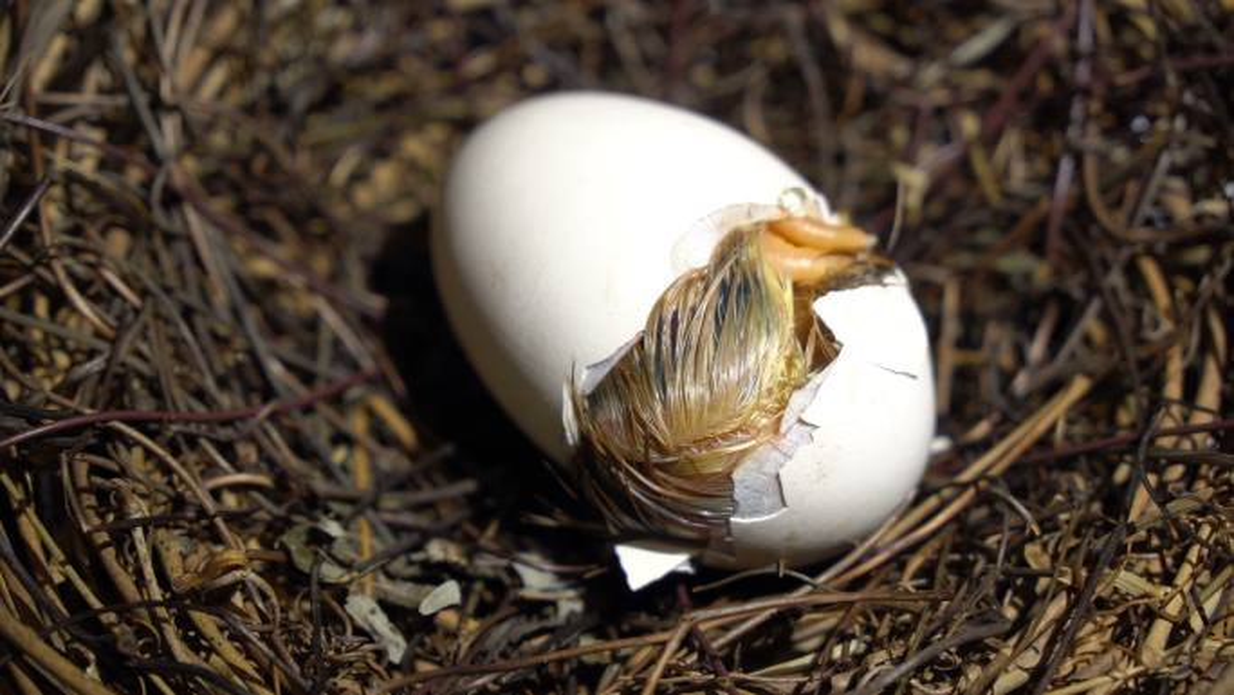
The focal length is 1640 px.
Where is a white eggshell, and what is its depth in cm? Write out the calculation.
Position in the image: (601, 277)
Endpoints: (460, 150), (915, 479)
Size in the image = √((915 − 460)² + (479 − 150)²) = 561 px
Physical size ≈ 5.9 cm
Distance from the camera = focal length × physical size ÷ size in the image = 1640 × 5.9 ÷ 561 = 17.2 cm
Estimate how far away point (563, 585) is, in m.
0.181
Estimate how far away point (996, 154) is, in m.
0.217
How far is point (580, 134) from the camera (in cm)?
17.9
